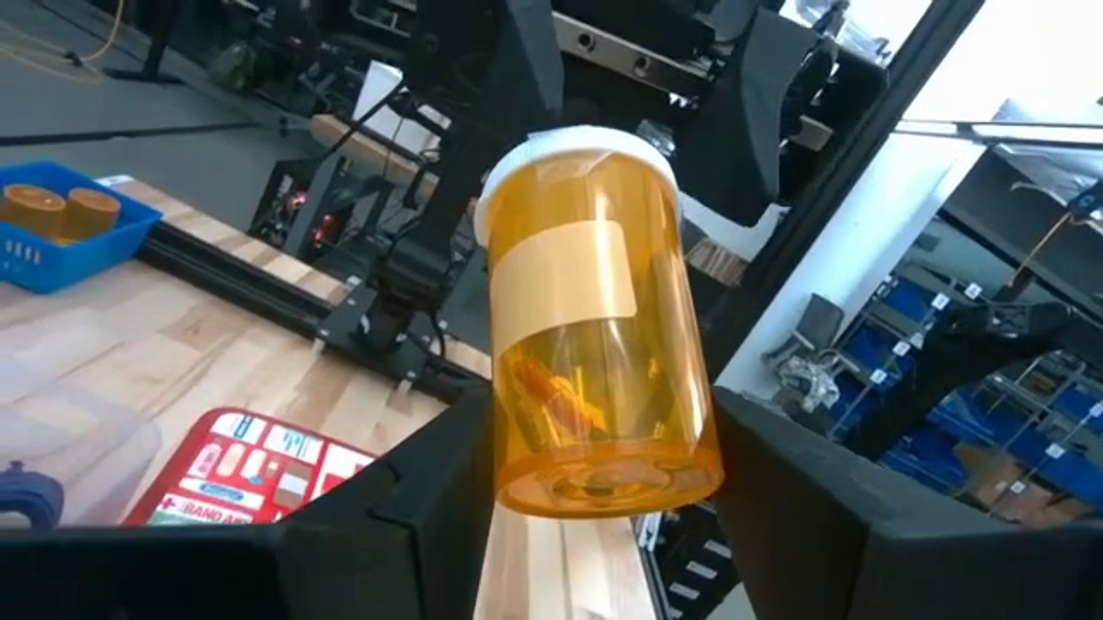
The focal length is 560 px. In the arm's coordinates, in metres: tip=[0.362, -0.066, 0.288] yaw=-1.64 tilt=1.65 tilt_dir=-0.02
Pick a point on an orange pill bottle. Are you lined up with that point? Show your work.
Orange pill bottle: at (593, 336)
Where the gripper would land if lowered vertically: (606, 412)
Error right in the picture ≈ -0.012 m
Error up in the picture ≈ -0.013 m (as if seen from straight overhead; perspective puts the point's pixel above the landing spot)
Picture right, in the arm's axes = (cos(yaw), sin(yaw)) = (cos(-1.64), sin(-1.64)) = (-0.069, -0.998)
Picture up, in the arm's axes = (-sin(yaw), cos(yaw)) = (0.998, -0.069)
Move = error right * picture right + error up * picture up = -0.012 * (-0.069, -0.998) + (-0.013) * (0.998, -0.069) = (-0.012, 0.013) m
Goal = tip + move = (0.362, -0.066) + (-0.012, 0.013) = (0.350, -0.053) m
Distance to move = sqrt((-0.012)^2 + 0.013^2) = 0.018 m
Lined up (within 0.02 m)? 0.018 < 0.02, so yes
